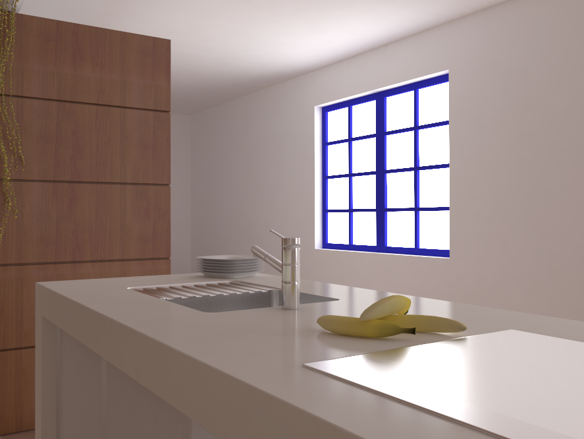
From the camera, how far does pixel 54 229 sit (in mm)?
2843

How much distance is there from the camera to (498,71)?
161 inches

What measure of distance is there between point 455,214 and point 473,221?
0.54ft

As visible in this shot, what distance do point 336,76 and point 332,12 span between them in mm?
1381

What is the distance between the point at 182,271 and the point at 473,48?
209 inches

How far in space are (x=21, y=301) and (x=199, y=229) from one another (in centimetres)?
537

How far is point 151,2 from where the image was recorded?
156 inches

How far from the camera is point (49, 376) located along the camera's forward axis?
1.92 meters

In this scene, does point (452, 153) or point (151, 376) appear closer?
point (151, 376)

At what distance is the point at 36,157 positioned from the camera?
280 centimetres

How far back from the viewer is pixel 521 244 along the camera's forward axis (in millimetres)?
3948

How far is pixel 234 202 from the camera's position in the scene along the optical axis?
7.26 meters

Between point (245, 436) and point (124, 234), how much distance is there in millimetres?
2414

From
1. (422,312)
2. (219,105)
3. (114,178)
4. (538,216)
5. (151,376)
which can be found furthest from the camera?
(219,105)

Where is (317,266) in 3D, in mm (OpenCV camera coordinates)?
(248, 469, 5839)

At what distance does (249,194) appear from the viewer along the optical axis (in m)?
6.95

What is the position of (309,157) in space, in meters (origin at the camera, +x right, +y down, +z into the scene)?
(0.18, -0.63, 5.94)

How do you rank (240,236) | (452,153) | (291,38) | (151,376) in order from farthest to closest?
(240,236) > (291,38) > (452,153) > (151,376)

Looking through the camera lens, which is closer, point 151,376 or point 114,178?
point 151,376

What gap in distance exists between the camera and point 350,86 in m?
5.40

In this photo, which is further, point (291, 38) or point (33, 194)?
point (291, 38)

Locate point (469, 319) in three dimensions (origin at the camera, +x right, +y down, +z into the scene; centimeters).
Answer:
(38, 21, 127)

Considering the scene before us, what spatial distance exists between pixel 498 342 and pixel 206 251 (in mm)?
7083
